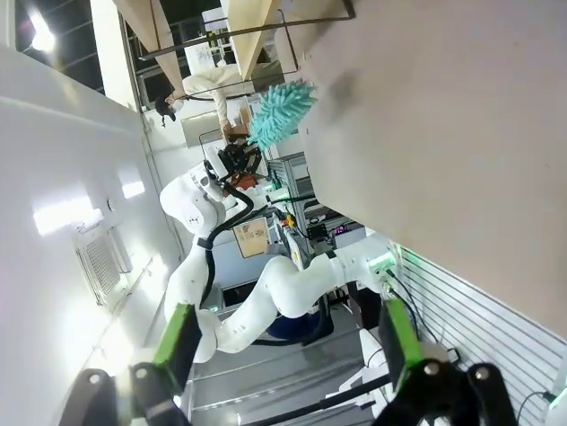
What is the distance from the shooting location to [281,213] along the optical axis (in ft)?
9.40

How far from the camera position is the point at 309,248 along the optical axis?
2.69 m

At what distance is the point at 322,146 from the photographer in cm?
88.5

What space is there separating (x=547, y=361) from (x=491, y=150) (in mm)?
409

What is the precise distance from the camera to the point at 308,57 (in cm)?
76.8

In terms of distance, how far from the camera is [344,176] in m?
0.79

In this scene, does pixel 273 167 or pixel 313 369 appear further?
pixel 313 369

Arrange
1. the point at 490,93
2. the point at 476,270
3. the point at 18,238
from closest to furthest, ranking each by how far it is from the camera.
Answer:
the point at 490,93, the point at 476,270, the point at 18,238

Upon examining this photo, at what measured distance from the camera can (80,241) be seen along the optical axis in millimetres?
2832

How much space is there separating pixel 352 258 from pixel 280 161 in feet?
5.55

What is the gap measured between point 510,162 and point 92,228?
12.352 feet

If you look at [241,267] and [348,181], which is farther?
[241,267]

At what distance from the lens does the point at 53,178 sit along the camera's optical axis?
2.59 metres

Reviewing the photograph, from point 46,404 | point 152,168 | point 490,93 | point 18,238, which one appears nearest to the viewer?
point 490,93

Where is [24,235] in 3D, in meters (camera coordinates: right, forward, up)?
(-2.009, 1.947, -0.161)

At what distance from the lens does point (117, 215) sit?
3.99 metres

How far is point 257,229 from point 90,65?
4420 mm

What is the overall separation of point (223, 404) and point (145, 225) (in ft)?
10.05

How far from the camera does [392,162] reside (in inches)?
21.16

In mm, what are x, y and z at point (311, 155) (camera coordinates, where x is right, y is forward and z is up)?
(90, 1021, 182)

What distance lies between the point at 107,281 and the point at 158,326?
1.25m

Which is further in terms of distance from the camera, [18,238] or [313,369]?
[313,369]

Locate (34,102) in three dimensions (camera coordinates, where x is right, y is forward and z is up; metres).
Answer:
(-2.457, 2.400, 1.108)
